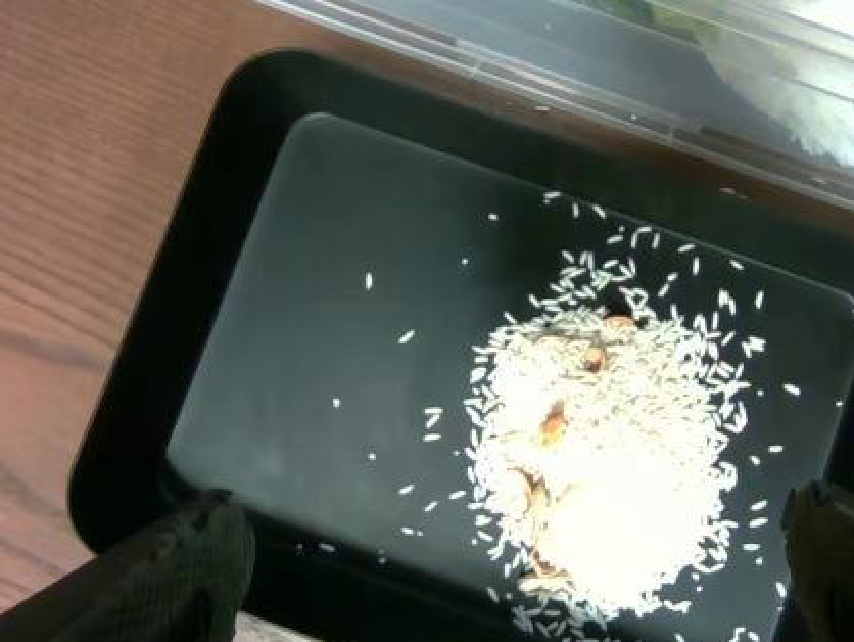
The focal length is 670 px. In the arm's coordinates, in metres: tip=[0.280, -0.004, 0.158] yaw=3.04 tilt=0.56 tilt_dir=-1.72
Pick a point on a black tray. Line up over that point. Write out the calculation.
Black tray: at (372, 170)
Spot straight below the gripper: (496, 419)
Gap right in the picture ≈ -0.051 m
Gap up in the picture ≈ 0.098 m
Picture right, in the arm's axes = (cos(yaw), sin(yaw)) = (cos(3.04), sin(3.04)) = (-0.995, 0.101)
Picture up, in the arm's axes = (-sin(yaw), cos(yaw)) = (-0.101, -0.995)
Move = gap right * picture right + gap up * picture up = -0.051 * (-0.995, 0.101) + 0.098 * (-0.101, -0.995) = (0.041, -0.103) m
Goal = tip + move = (0.280, -0.004) + (0.041, -0.103) = (0.321, -0.107) m
Distance to move = sqrt(0.041^2 + (-0.103)^2) = 0.111 m
Lined up before moving (within 0.02 m)? 0.111 >= 0.02, so no
